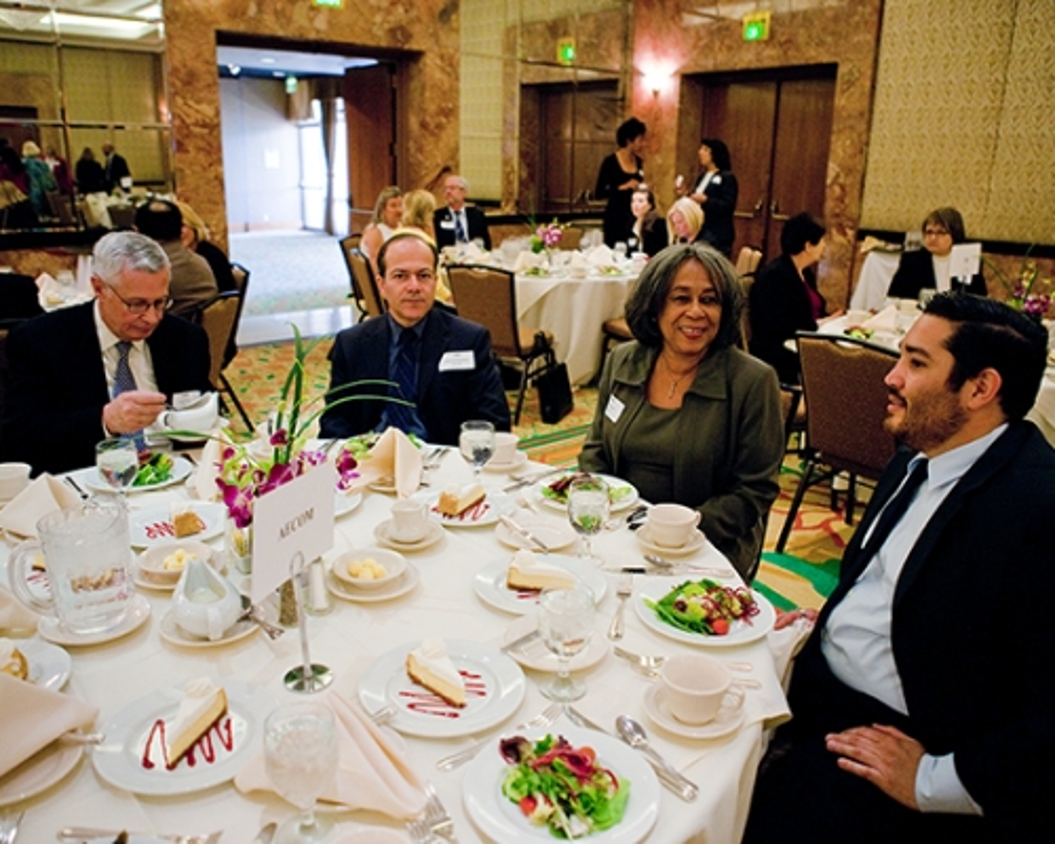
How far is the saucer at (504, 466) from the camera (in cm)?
232.0
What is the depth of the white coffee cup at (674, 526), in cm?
184.1
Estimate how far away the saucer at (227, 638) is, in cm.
147.4
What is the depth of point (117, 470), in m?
1.90
